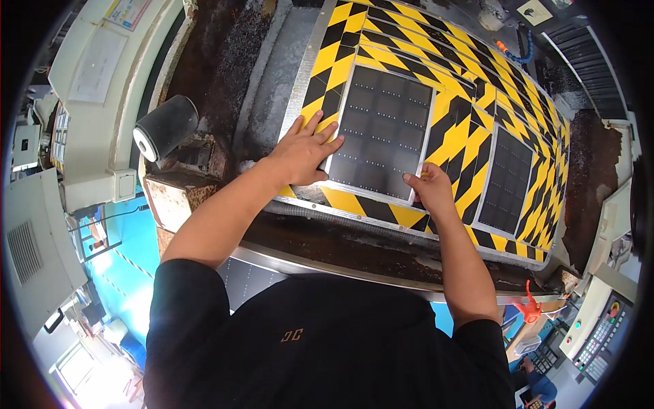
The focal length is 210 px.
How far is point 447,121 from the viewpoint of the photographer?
1.298ft

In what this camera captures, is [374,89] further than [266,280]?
No

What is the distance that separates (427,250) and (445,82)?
0.509 m

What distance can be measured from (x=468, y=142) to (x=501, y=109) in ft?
0.582

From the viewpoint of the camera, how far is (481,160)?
0.404m

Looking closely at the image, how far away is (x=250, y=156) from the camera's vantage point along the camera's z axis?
0.628m

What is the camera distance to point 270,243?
0.453m

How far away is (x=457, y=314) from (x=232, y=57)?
0.777 m

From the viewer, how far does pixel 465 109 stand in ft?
1.262

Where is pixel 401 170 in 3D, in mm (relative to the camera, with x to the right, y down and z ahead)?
(154, -74, 412)

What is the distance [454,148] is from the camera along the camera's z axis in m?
0.402

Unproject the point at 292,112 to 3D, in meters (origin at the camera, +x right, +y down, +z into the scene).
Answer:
(-0.072, -0.196, 0.404)

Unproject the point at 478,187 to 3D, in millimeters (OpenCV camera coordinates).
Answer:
(372, -45, 415)

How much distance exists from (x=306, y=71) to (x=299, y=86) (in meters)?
0.039

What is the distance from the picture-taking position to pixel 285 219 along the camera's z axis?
608mm

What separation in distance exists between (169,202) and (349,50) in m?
0.477

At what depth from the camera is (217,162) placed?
37.0cm

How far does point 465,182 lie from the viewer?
41.5 centimetres

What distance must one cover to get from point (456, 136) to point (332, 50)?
34.3 cm

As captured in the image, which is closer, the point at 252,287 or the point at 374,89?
the point at 374,89
